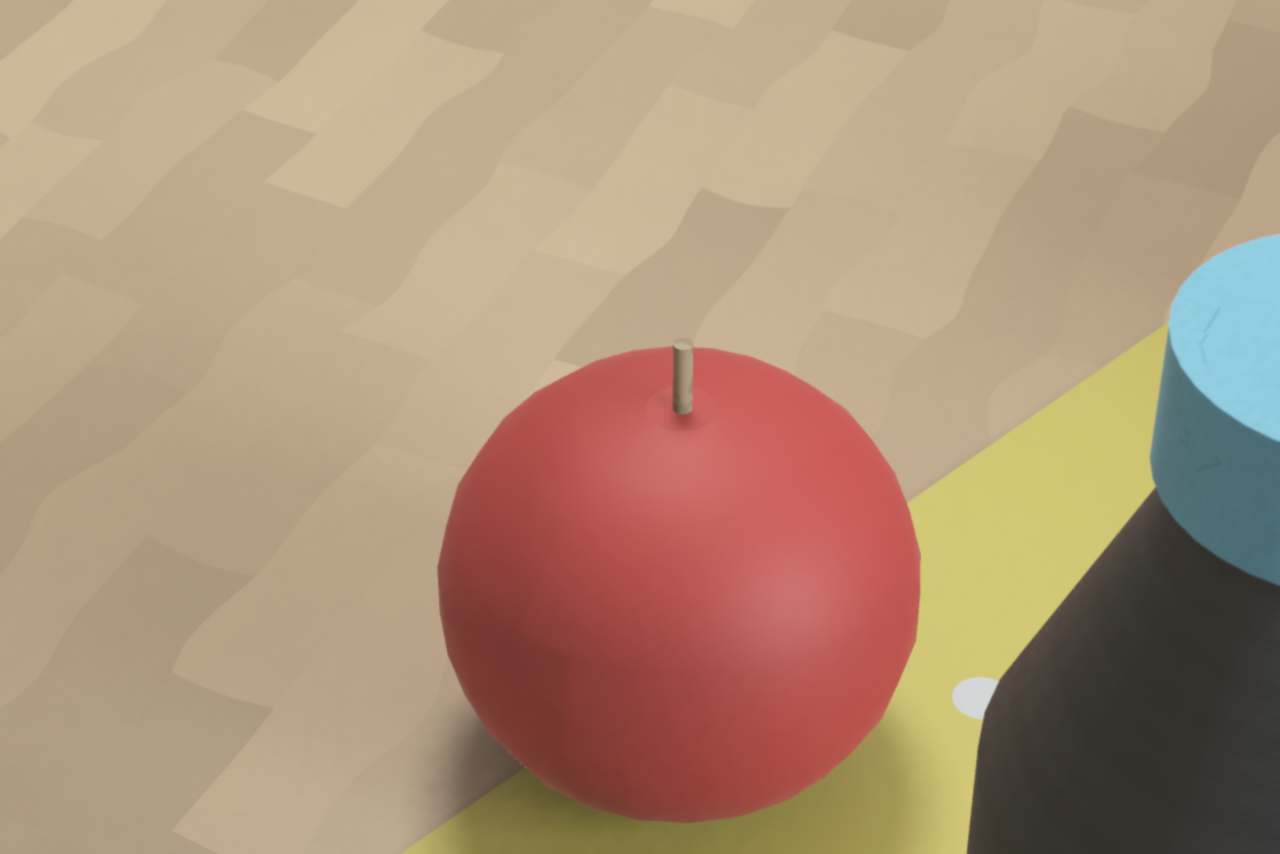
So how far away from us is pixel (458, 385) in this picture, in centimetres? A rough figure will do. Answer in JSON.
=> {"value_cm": 47}
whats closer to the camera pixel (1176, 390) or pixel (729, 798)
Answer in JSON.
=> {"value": "pixel (1176, 390)"}
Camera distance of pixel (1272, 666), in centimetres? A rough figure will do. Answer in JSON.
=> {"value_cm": 22}
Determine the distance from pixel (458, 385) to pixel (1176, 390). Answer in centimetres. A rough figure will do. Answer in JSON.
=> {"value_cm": 26}
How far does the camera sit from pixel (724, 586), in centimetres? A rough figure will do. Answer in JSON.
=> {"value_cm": 35}
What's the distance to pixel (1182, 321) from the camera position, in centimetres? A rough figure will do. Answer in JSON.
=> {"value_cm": 22}
